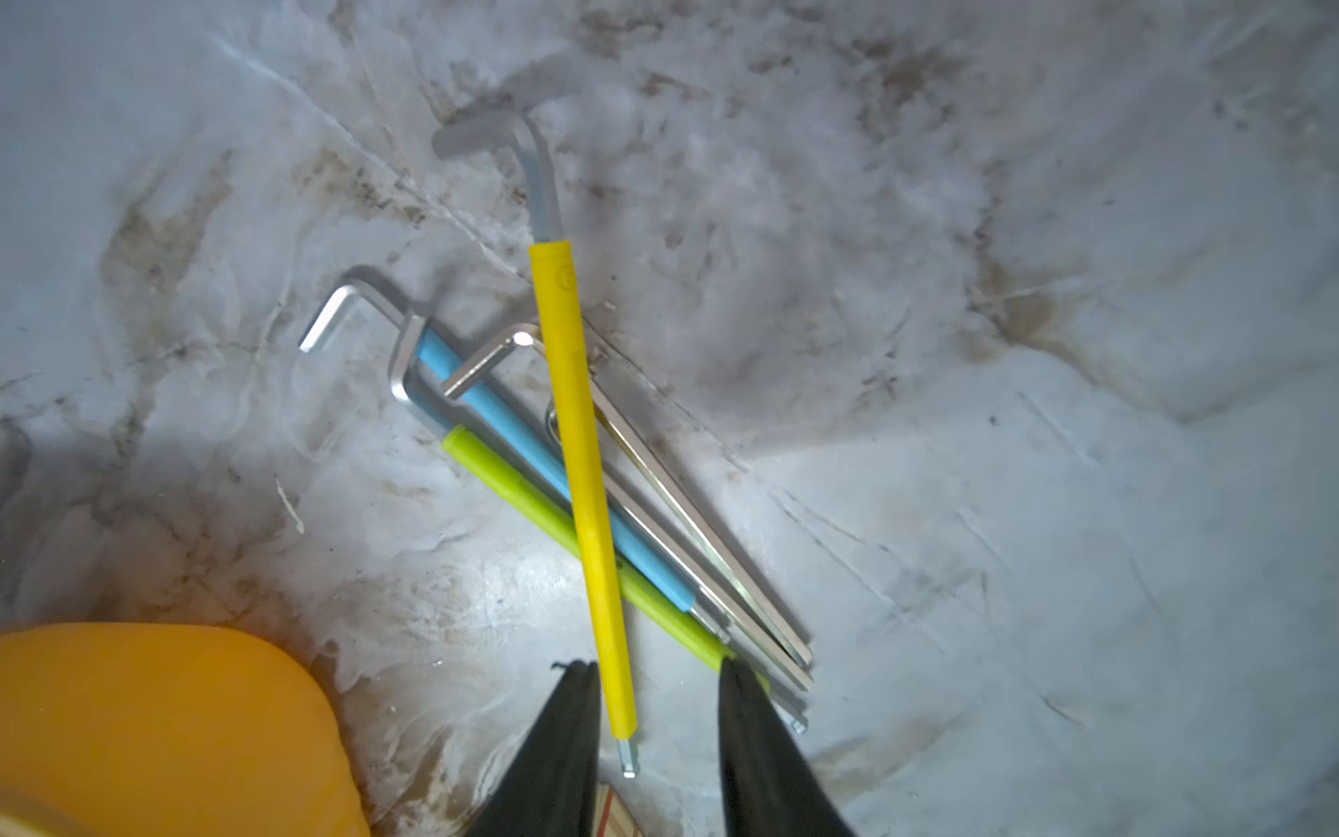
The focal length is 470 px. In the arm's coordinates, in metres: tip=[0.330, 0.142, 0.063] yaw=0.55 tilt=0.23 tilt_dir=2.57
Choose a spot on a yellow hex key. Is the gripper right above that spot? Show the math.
Yellow hex key: at (586, 469)
Spot straight below the gripper: (679, 554)
Gap right in the picture ≈ -0.023 m
Gap up in the picture ≈ 0.030 m
Picture right, in the arm's axes = (cos(yaw), sin(yaw)) = (cos(0.55), sin(0.55)) = (0.853, 0.523)
Picture up, in the arm's axes = (-sin(yaw), cos(yaw)) = (-0.523, 0.853)
Move = gap right · picture right + gap up · picture up = -0.023 · (0.853, 0.523) + 0.030 · (-0.523, 0.853) = (-0.035, 0.014) m
New position = tip + move = (0.330, 0.142) + (-0.035, 0.014) = (0.295, 0.156) m
Length of the move = √((-0.035)² + 0.014²) = 0.038 m
Lined up (within 0.02 m)? 0.038 ≥ 0.02, so no
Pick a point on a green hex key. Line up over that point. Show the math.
Green hex key: at (520, 496)
Spot straight below the gripper: (679, 554)
Gap right in the picture ≈ -0.045 m
Gap up in the picture ≈ 0.018 m
Picture right, in the arm's axes = (cos(yaw), sin(yaw)) = (cos(0.55), sin(0.55)) = (0.853, 0.523)
Picture up, in the arm's axes = (-sin(yaw), cos(yaw)) = (-0.523, 0.853)
Move = gap right · picture right + gap up · picture up = -0.045 · (0.853, 0.523) + 0.018 · (-0.523, 0.853) = (-0.048, -0.008) m
New position = tip + move = (0.330, 0.142) + (-0.048, -0.008) = (0.282, 0.134) m
Length of the move = √((-0.048)² + (-0.008)²) = 0.049 m
Lined up before the move (within 0.02 m)? 0.049 ≥ 0.02, so no
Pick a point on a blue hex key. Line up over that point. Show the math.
Blue hex key: at (507, 421)
Spot straight below the gripper: (679, 554)
Gap right in the picture ≈ -0.047 m
Gap up in the picture ≈ 0.038 m
Picture right, in the arm's axes = (cos(yaw), sin(yaw)) = (cos(0.55), sin(0.55)) = (0.853, 0.523)
Picture up, in the arm's axes = (-sin(yaw), cos(yaw)) = (-0.523, 0.853)
Move = gap right · picture right + gap up · picture up = -0.047 · (0.853, 0.523) + 0.038 · (-0.523, 0.853) = (-0.060, 0.008) m
New position = tip + move = (0.330, 0.142) + (-0.060, 0.008) = (0.270, 0.150) m
Length of the move = √((-0.060)² + 0.008²) = 0.061 m
Lined up before the move (within 0.02 m)? 0.061 ≥ 0.02, so no
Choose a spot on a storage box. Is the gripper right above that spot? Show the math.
Storage box: at (165, 719)
Spot straight below the gripper: (679, 554)
Gap right in the picture ≈ -0.133 m
Gap up in the picture ≈ -0.032 m
Picture right, in the arm's axes = (cos(yaw), sin(yaw)) = (cos(0.55), sin(0.55)) = (0.853, 0.523)
Picture up, in the arm's axes = (-sin(yaw), cos(yaw)) = (-0.523, 0.853)
Move = gap right · picture right + gap up · picture up = -0.133 · (0.853, 0.523) + (-0.032) · (-0.523, 0.853) = (-0.097, -0.097) m
New position = tip + move = (0.330, 0.142) + (-0.097, -0.097) = (0.233, 0.045) m
Length of the move = √((-0.097)² + (-0.097)²) = 0.137 m
Lined up (within 0.02 m)? 0.137 ≥ 0.02, so no
